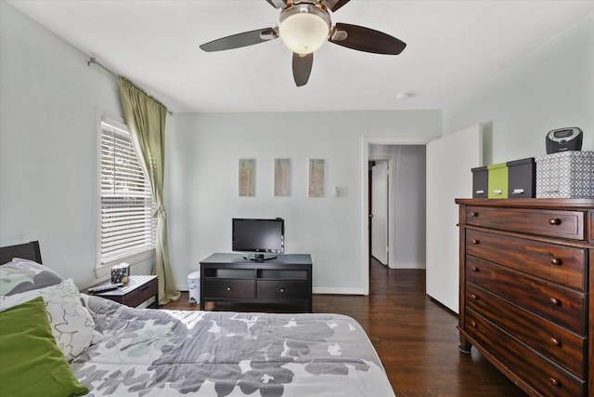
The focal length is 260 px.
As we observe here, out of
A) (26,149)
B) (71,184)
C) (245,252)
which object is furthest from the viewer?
(245,252)

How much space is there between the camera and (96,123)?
2.40 m

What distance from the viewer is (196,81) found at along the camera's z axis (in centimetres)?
270

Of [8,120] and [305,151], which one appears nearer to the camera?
[8,120]

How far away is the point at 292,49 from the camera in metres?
1.42

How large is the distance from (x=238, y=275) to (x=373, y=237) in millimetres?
3694

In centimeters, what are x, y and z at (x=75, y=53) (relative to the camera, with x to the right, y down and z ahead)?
(-182, -119, 217)

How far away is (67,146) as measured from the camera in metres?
2.10

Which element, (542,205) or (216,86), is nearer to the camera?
(542,205)

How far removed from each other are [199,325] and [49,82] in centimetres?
208

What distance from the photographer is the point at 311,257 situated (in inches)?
141

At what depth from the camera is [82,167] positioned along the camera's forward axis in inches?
88.2

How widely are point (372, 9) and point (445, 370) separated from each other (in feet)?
8.74

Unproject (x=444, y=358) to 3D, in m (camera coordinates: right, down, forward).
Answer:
(1.24, 1.34, 2.21)

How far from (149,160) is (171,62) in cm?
119

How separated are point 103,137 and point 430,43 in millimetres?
2997

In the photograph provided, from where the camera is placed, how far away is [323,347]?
129 centimetres

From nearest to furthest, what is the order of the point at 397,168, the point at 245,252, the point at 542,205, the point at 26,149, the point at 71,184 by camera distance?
the point at 542,205
the point at 26,149
the point at 71,184
the point at 245,252
the point at 397,168

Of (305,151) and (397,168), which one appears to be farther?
(397,168)

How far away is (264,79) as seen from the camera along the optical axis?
104 inches

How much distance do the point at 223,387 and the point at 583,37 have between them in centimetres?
300

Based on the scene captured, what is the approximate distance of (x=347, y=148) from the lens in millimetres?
3625

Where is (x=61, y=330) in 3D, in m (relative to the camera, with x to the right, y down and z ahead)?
(-1.06, 0.59, 1.19)
